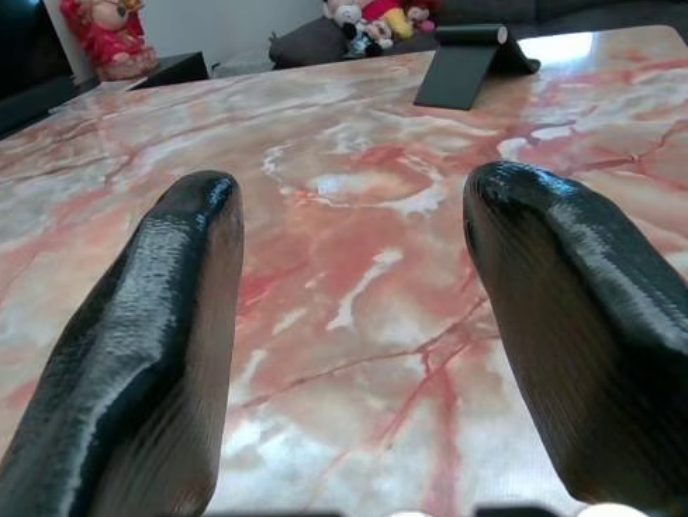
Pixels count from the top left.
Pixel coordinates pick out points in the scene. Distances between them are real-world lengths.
**What's the length of the vector from point (474, 499) to point (296, 355)?**
109 mm

**closest to cam between point (365, 313) and point (474, 499)?**
point (474, 499)

**Pick the farther one: point (190, 289) or point (376, 75).**
point (376, 75)

**Camera-to-point (296, 355) range?**
277 mm

**What's the range from the camera to point (488, 279)?**
94 mm

**I want to know how far point (418, 238) is from the camera.**
349 mm

**how far away is point (488, 279) from point (190, 289)**
52 mm

